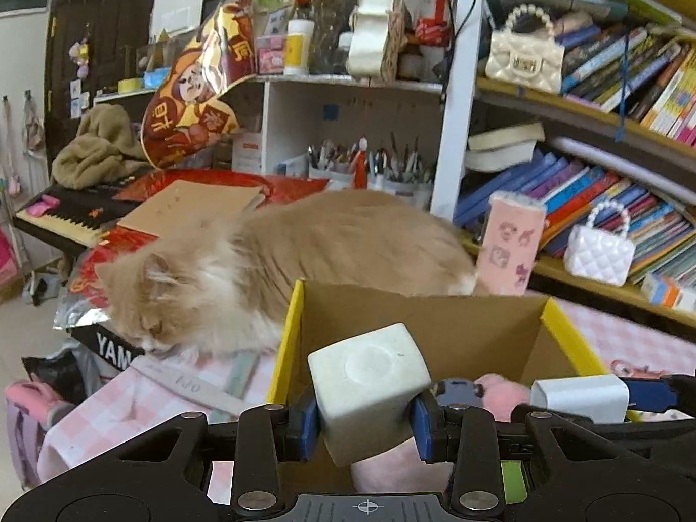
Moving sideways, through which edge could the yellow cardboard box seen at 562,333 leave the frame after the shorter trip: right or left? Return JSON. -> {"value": "right"}
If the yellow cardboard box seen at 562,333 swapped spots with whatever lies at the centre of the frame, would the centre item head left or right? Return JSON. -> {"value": "right"}
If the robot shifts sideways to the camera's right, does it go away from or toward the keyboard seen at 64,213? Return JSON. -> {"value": "away from"}
